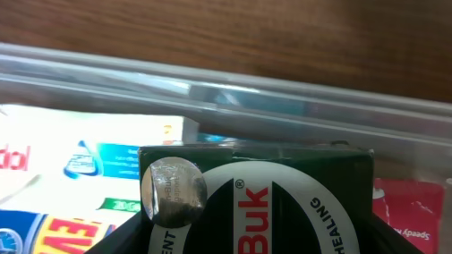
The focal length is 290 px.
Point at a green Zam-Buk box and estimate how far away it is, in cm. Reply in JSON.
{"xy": [257, 207], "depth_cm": 7.4}
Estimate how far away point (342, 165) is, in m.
0.075
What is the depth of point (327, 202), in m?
0.074
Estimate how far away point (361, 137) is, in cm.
18.3
